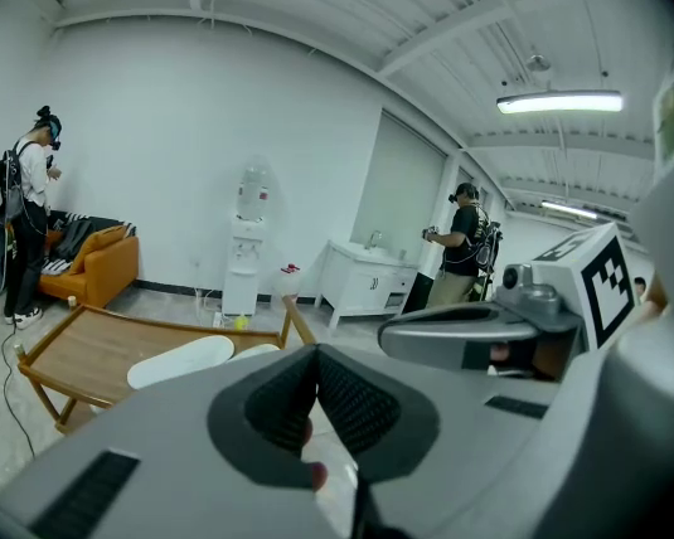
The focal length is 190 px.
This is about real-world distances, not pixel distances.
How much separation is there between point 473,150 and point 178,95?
3.807 m

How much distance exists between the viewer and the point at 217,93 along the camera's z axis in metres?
1.025

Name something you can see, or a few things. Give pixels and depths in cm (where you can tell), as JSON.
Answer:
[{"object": "table", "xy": [87, 350]}, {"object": "slipper", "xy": [179, 363], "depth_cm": 32.2}]

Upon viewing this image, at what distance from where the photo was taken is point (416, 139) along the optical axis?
2211 mm

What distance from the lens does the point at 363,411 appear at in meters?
0.072

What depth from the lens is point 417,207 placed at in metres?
2.611

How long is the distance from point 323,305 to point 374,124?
7.182 ft

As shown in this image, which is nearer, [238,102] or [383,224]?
[238,102]

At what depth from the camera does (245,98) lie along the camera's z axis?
115.0 centimetres

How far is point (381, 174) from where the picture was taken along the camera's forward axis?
210.7 cm

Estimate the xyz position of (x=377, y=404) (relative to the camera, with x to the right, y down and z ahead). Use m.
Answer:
(0.017, 0.054, 0.068)

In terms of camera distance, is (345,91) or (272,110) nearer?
(272,110)

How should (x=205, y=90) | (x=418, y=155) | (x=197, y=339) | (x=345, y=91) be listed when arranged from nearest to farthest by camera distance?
1. (x=197, y=339)
2. (x=205, y=90)
3. (x=345, y=91)
4. (x=418, y=155)

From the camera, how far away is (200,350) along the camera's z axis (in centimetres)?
38.3

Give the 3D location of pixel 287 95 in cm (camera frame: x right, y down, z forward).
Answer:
(-41.1, -160.5, 129.1)

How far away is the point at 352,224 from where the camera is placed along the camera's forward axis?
6.802ft

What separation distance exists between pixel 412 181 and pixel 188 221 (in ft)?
8.898

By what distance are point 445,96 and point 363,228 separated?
1963 mm
